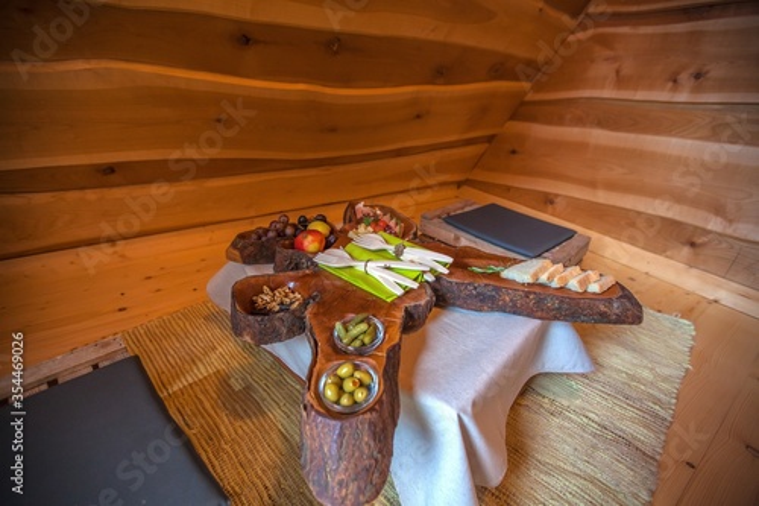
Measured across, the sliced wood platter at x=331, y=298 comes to 64.5 cm.
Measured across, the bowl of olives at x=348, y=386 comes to 9.8 cm.
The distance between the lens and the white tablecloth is 80.9 cm.
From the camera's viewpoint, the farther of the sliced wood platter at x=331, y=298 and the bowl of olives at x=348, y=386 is the sliced wood platter.
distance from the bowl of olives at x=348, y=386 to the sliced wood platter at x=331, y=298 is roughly 24.3 cm
